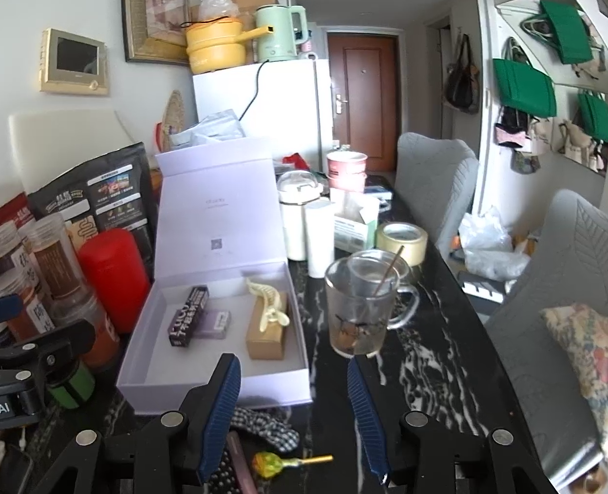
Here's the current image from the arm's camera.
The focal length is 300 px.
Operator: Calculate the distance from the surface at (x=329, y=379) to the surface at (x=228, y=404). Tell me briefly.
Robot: The Euclidean distance from the surface at (x=329, y=379) to the surface at (x=228, y=404) measures 27.4cm.
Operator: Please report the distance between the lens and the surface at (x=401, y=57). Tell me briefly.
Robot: The surface at (x=401, y=57) lies at roughly 304.9cm from the camera.
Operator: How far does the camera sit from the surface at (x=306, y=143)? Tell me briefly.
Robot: Looking through the camera, the surface at (x=306, y=143) is about 110.8cm away.
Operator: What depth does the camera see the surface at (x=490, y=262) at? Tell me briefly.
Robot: The surface at (x=490, y=262) sits 162.3cm from the camera.
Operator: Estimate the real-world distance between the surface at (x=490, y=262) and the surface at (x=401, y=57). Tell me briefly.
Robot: The 3D distance between the surface at (x=490, y=262) and the surface at (x=401, y=57) comes to 282.6cm.
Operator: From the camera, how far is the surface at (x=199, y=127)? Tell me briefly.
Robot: The range from the camera to the surface at (x=199, y=127) is 67.1cm.
